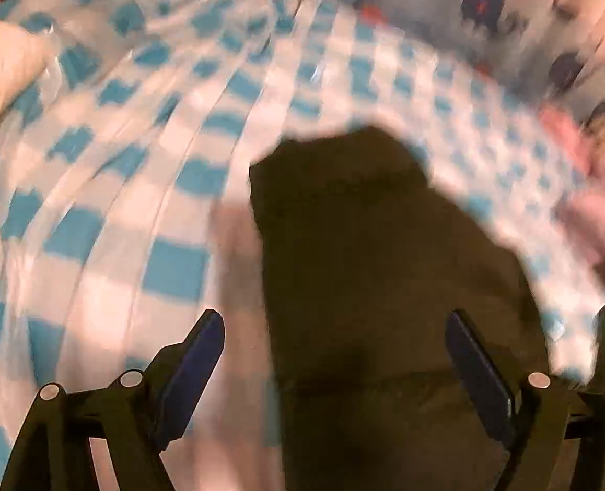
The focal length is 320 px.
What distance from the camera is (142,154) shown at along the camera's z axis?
318 millimetres

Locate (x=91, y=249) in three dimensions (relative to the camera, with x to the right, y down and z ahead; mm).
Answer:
(-180, 5, 233)

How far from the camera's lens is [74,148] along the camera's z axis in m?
0.277

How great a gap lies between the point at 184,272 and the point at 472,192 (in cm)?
49.7

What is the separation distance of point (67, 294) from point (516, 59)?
142.8cm

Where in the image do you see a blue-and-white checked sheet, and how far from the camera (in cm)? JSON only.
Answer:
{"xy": [137, 180], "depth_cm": 29.7}

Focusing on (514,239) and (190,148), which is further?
(514,239)

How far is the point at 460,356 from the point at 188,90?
0.455 meters

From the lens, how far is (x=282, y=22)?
59.7 cm

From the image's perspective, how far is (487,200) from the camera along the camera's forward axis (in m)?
0.531

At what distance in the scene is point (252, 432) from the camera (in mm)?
214

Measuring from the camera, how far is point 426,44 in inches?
36.40

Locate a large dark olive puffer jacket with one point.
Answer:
(387, 284)

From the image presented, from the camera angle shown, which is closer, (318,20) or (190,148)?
(190,148)

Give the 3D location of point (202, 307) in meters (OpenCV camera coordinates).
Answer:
(-0.084, 0.052, 0.258)

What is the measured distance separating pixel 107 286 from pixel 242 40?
0.506 metres

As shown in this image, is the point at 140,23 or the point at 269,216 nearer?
the point at 269,216

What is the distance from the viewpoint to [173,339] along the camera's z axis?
0.764 ft

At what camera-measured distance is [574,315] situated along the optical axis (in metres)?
0.428
